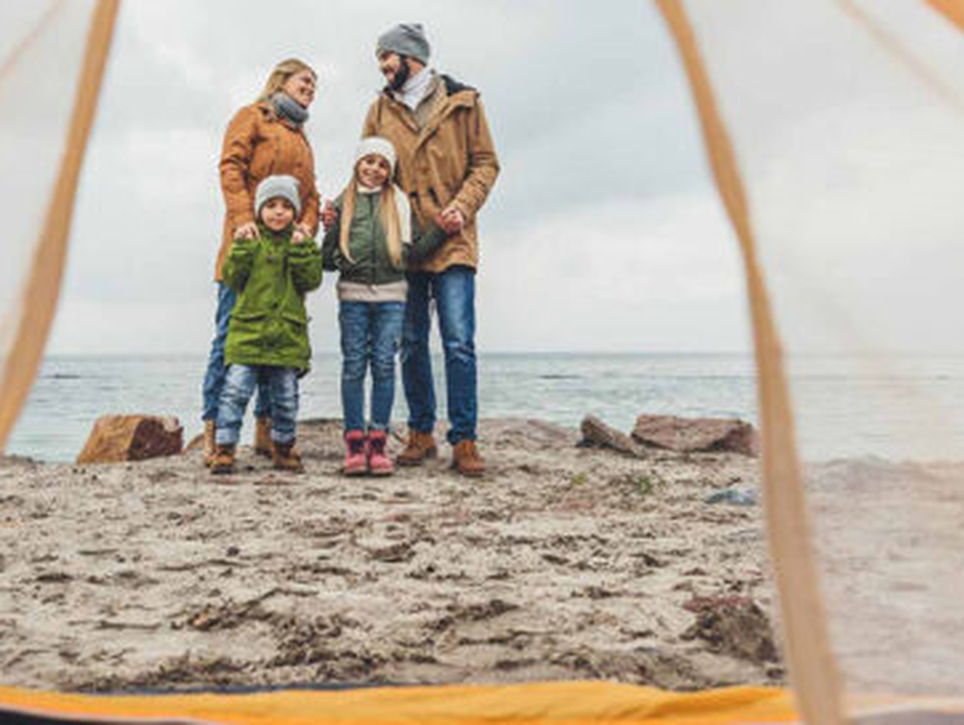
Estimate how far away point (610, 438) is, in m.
5.684
